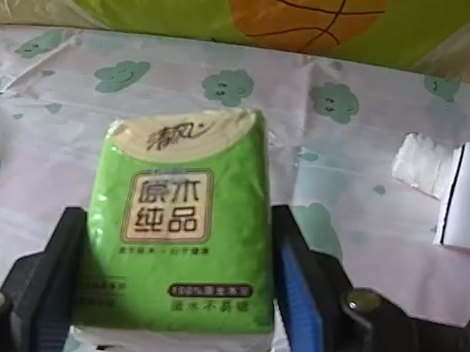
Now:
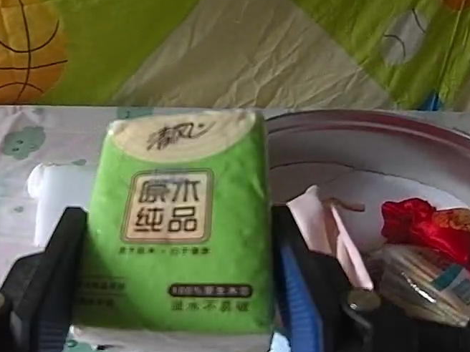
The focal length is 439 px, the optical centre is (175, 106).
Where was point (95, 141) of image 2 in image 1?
[415, 113]
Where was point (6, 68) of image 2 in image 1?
[312, 8]
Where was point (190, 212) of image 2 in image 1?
moved
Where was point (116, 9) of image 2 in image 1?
out of view
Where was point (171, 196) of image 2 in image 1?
moved
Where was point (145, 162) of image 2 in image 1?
moved
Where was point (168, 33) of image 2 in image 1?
out of view
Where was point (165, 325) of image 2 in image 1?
on the gripper
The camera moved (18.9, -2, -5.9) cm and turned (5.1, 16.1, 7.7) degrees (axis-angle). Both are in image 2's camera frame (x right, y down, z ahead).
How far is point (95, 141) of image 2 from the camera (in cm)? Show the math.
Same point in image 1: (415, 113)
Lens distortion: too large to triangulate
Depth ≈ 44.4 cm
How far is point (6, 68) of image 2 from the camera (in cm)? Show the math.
Same point in image 1: (312, 8)
Lens distortion: too large to triangulate
Depth ≈ 46.2 cm
